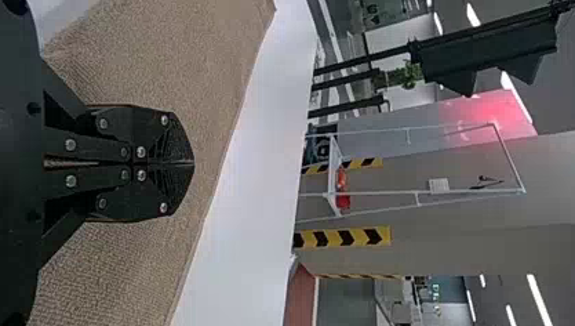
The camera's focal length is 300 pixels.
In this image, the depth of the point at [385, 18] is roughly 833.5 centimeters.
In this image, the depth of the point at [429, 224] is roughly 193.3 centimeters.
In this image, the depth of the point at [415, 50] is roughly 192.6 centimeters.
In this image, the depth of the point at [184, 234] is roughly 24.9 centimeters.
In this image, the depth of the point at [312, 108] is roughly 367.5 centimeters.
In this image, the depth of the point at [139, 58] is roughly 22.9 centimeters.
